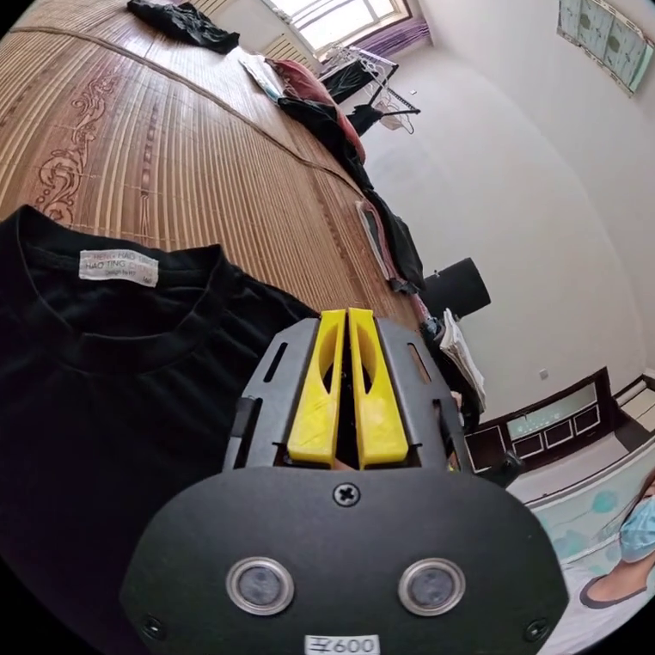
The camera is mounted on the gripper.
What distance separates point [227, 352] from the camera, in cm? Estimated at 26.9 cm.
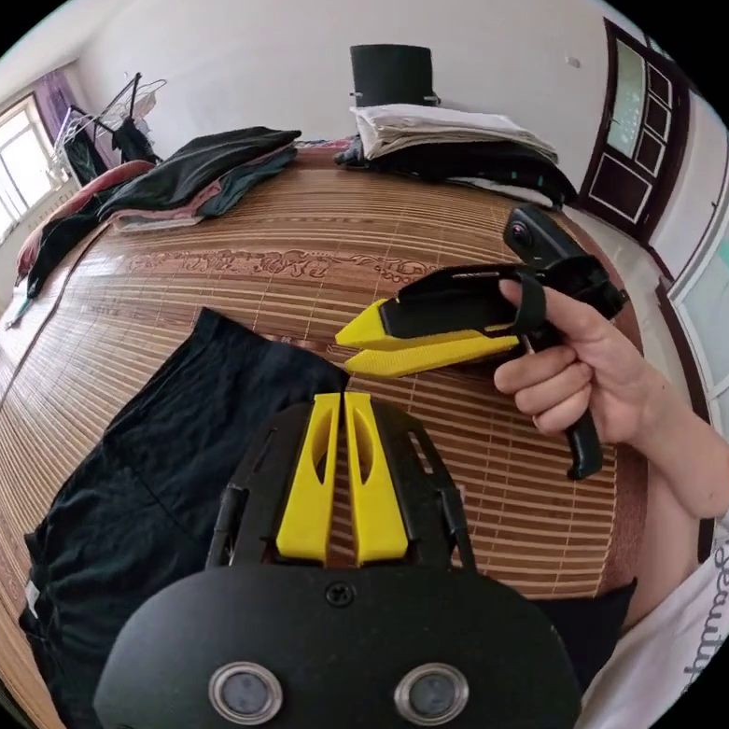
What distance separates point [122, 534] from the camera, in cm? Estimated at 18.0 cm.
